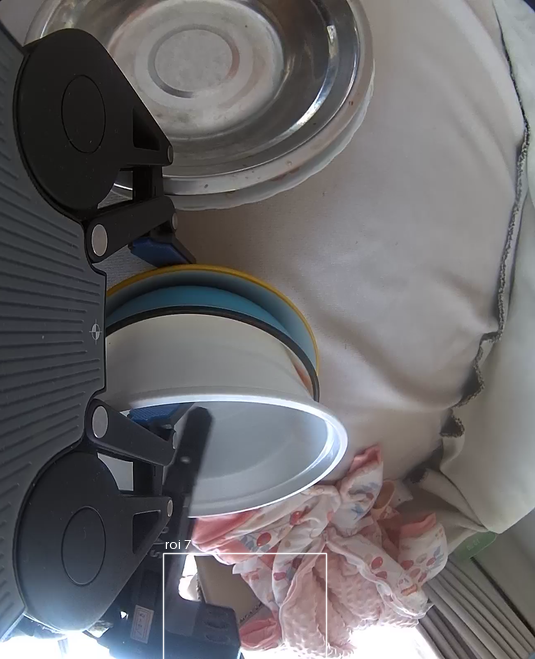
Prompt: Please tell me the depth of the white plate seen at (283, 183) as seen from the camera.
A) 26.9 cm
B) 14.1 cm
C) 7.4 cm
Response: B

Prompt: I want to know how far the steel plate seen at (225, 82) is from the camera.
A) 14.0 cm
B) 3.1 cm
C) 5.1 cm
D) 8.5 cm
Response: A

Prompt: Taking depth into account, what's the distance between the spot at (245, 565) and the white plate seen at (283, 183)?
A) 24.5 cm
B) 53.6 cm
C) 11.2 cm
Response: B

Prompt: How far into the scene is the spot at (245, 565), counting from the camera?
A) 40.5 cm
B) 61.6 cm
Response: A

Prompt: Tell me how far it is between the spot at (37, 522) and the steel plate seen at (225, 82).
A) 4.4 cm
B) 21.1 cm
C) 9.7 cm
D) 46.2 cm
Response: B

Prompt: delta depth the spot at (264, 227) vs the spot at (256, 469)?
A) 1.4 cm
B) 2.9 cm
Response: B

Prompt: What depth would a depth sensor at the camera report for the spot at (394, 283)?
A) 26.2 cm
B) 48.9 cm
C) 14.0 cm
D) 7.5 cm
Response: A

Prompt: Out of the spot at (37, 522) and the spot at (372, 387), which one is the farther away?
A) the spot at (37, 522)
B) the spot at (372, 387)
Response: B

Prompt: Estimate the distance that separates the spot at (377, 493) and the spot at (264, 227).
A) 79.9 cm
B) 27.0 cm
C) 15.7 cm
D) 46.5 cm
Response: D

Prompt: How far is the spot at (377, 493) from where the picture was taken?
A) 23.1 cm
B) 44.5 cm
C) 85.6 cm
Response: B

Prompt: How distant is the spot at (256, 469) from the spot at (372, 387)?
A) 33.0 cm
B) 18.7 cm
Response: B

